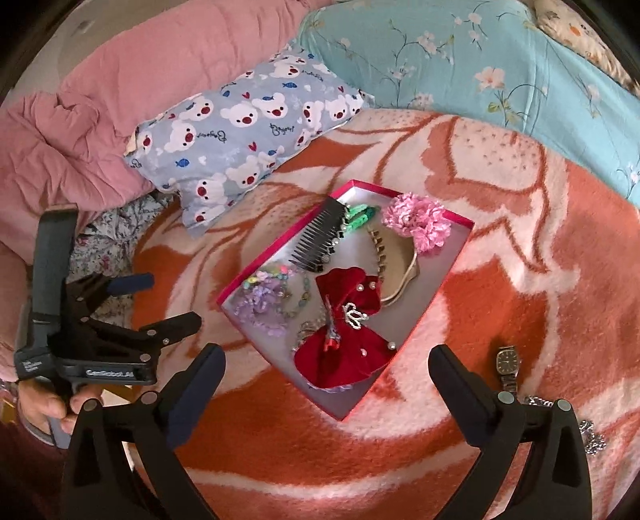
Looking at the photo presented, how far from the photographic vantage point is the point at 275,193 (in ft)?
1.50

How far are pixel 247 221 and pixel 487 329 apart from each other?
41.2cm

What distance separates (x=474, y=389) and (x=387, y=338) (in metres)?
0.17

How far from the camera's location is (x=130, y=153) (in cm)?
35.2

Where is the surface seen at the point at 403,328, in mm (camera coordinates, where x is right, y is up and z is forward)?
(82, -57, 243)

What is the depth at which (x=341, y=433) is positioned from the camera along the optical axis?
0.639 feet

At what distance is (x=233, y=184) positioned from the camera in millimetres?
449

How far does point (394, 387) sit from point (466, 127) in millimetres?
483

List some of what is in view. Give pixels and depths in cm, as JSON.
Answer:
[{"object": "wristwatch", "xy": [507, 366], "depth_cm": 19.4}, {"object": "pink flower clip", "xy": [418, 222], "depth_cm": 28.9}, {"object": "orange blanket", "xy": [520, 248], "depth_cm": 27.0}, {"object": "black comb", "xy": [317, 240], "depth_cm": 32.2}, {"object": "red velvet bow", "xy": [346, 332], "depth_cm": 20.6}]

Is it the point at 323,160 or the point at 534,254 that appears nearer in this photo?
the point at 534,254

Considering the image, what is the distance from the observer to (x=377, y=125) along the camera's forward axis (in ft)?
1.61

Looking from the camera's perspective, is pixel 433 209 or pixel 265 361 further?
pixel 433 209

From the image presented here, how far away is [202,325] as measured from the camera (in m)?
0.28

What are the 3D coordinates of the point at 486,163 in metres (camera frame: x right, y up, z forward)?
(0.299, 0.204, 0.351)

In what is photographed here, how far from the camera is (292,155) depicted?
1.723 ft

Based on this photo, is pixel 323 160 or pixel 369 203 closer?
pixel 369 203

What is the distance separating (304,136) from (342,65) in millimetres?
261

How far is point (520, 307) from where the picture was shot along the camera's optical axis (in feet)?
0.76
